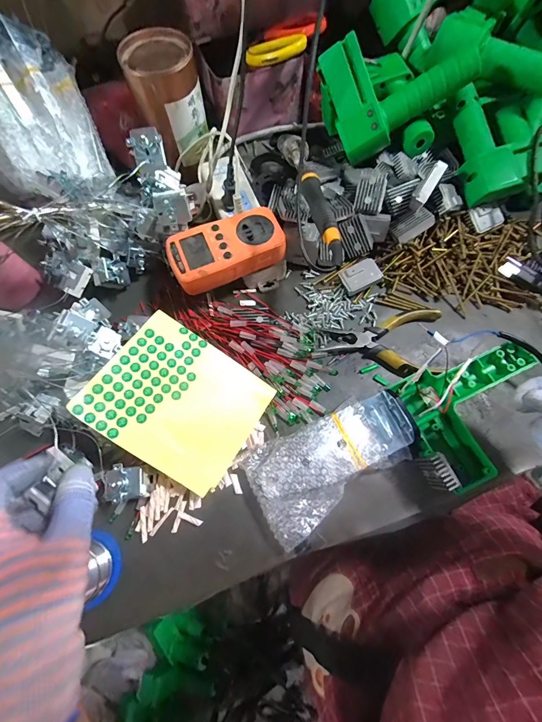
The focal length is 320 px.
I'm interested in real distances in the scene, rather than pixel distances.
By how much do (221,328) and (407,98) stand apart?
0.338 m

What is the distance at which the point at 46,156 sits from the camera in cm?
37.2

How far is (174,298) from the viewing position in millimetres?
394

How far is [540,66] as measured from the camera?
36.2cm

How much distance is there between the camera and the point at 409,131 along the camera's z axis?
379mm

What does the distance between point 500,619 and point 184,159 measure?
602mm

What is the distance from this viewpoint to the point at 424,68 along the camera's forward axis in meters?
0.417

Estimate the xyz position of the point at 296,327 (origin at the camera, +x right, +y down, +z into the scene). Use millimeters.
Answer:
(30, -39, 375)

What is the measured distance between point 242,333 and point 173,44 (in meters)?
0.344

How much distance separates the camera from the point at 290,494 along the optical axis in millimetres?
311

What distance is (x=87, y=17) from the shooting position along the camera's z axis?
0.501 m

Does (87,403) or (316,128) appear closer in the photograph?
(87,403)

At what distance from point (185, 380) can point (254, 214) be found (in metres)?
0.205

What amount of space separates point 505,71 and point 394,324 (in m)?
0.331

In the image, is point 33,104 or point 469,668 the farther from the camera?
point 33,104

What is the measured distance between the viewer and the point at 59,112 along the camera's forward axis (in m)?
0.364

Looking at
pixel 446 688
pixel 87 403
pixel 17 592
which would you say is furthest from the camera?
pixel 87 403

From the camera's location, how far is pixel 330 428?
32.1 cm

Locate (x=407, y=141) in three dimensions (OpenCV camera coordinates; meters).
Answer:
(0.169, -0.271, 0.389)

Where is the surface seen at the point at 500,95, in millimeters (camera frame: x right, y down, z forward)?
(286, -331, 393)

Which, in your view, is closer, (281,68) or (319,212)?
(319,212)

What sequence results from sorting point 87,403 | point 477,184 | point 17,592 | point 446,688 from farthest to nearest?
point 477,184 → point 87,403 → point 446,688 → point 17,592

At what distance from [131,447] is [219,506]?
10.7cm
